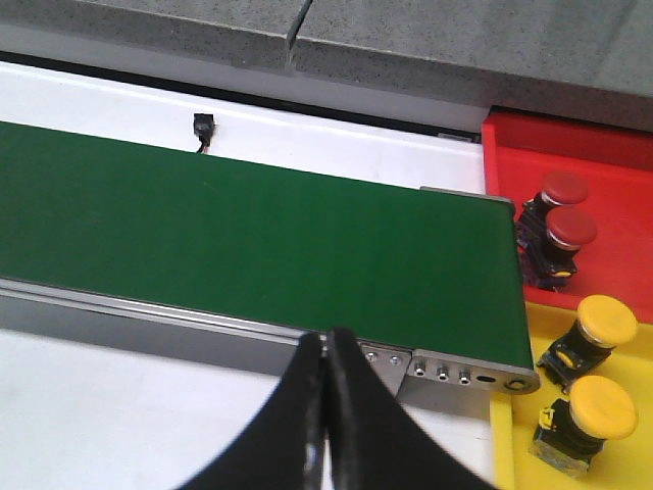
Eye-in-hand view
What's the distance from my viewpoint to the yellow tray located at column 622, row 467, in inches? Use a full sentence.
The yellow tray located at column 622, row 467 lies at roughly 13.5 in from the camera.

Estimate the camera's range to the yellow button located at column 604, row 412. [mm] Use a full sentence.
Seen from the camera, the yellow button located at column 604, row 412 lies at a depth of 289 mm.

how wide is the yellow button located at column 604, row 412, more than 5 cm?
No

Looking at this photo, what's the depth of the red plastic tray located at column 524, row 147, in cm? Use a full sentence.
The distance between the lens and the red plastic tray located at column 524, row 147 is 56.2 cm.

